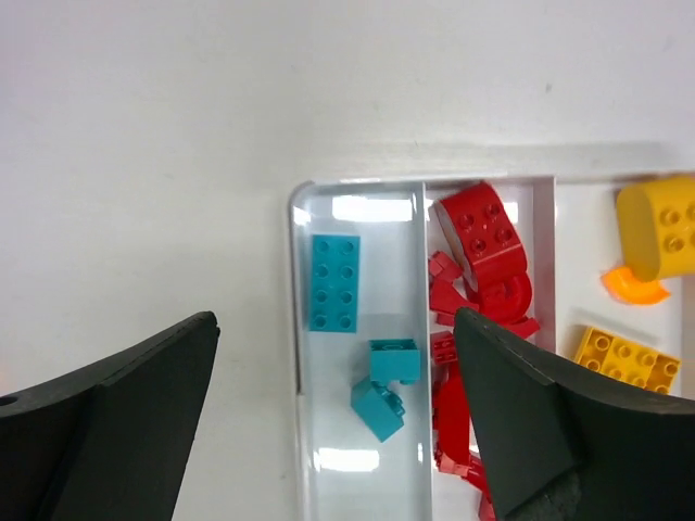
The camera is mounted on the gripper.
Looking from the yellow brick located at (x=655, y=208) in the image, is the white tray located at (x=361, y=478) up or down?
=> down
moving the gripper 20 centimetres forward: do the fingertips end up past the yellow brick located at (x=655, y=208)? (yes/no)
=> Yes.
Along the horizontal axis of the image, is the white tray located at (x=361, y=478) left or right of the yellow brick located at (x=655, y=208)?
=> left
